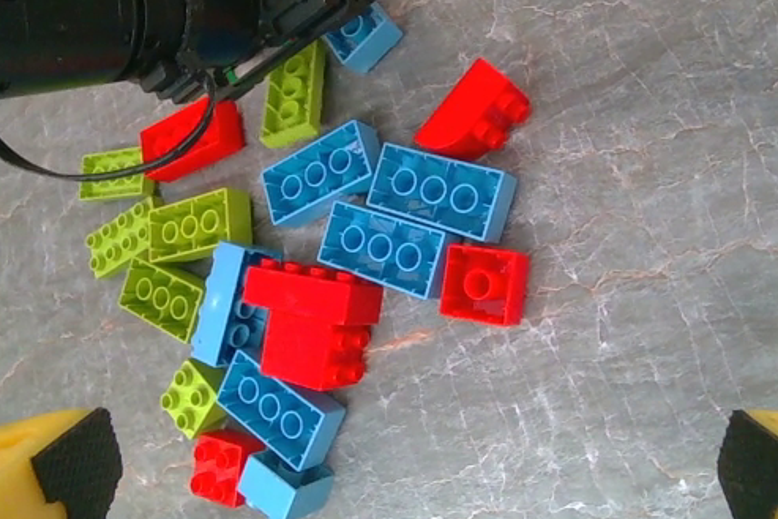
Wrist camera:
Is nudging the blue brick @ column 333, row 168 to the left in the camera frame the way to close the gap between it and the gripper?
no
If this photo were printed on thin paper and viewed through the back against a light, would the blue brick @ column 333, row 168 appear to the right or left of the studded lime brick @ column 190, row 227?
left
A card covers exactly one half of the image, left or right. Which half must it be if the studded lime brick @ column 190, row 227 is showing?
right
